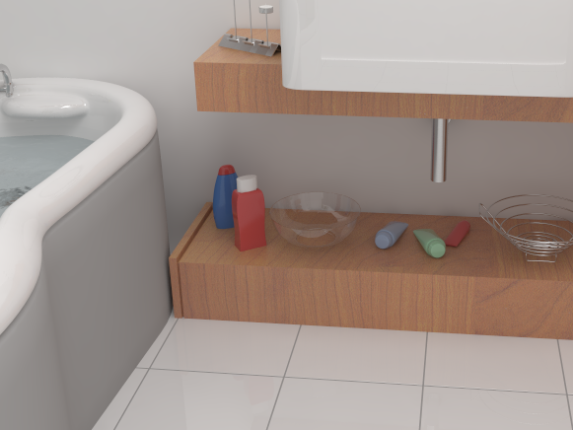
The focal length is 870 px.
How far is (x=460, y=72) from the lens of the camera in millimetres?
1776

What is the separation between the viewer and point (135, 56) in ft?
8.17

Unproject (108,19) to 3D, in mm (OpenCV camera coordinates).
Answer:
(-493, -546, 2458)

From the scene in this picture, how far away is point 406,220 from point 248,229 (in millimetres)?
468

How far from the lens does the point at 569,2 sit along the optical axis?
1672 mm

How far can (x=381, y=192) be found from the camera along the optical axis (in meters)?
2.52

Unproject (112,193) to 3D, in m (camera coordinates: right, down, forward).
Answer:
(-0.38, -0.05, 1.99)

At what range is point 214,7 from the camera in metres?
2.38

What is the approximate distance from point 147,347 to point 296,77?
0.83 m

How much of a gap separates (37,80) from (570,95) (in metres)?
1.48

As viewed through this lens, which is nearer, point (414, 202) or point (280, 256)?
point (280, 256)

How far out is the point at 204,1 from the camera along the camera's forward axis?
2.38m

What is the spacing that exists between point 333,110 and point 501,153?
60 centimetres

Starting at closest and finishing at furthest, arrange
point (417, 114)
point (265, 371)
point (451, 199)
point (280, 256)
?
1. point (417, 114)
2. point (265, 371)
3. point (280, 256)
4. point (451, 199)

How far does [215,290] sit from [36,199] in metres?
0.71

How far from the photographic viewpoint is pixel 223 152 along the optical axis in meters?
2.57

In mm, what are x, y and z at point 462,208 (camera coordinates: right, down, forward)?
(506, -18, 2496)

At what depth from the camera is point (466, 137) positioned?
7.88 ft

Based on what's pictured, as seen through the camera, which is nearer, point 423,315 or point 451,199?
point 423,315

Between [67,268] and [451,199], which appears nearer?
[67,268]

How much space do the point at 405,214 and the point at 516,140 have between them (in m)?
0.39

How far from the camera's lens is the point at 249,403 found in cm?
205

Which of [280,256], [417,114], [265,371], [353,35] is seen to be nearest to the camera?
[353,35]
